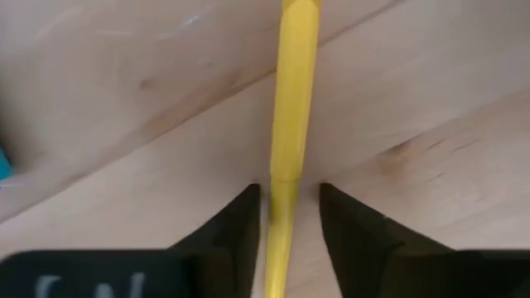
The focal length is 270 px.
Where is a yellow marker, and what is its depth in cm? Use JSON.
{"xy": [299, 29], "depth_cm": 7.5}
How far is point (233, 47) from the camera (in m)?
0.086
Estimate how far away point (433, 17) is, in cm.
8.2
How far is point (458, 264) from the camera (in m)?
0.039
